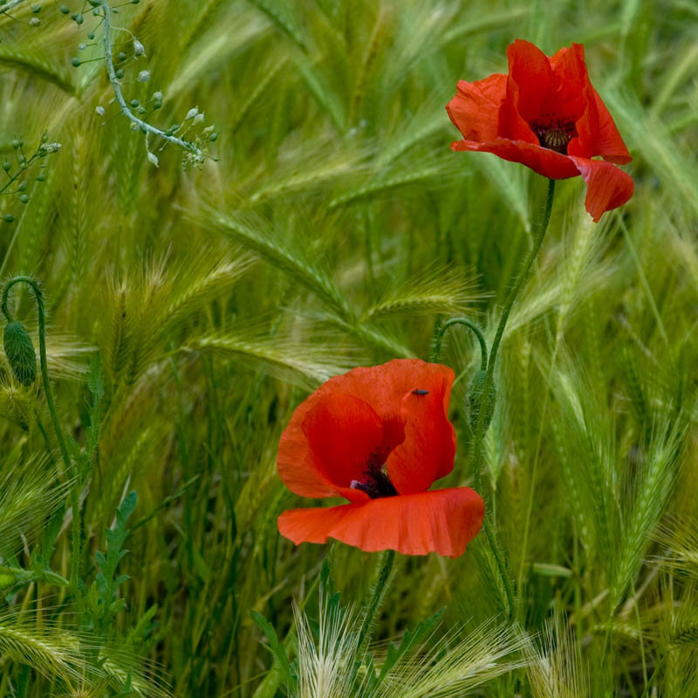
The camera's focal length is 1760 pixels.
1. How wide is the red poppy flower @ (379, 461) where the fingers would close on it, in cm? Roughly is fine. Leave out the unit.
7
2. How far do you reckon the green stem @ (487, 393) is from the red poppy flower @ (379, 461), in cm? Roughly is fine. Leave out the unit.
4
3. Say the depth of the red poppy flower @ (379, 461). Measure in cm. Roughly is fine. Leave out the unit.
61
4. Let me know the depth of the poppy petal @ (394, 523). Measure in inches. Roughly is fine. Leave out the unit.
22
